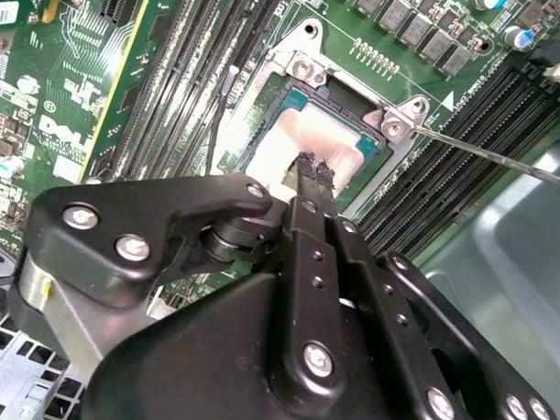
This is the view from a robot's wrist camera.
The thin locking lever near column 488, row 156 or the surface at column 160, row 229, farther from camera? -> the thin locking lever near column 488, row 156
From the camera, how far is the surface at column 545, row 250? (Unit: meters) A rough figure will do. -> 0.15 meters
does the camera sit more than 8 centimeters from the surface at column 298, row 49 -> yep
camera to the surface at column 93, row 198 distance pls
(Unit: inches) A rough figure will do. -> 3 inches
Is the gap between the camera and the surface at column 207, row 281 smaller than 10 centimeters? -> nope
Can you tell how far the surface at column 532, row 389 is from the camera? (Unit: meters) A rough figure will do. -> 0.09 meters
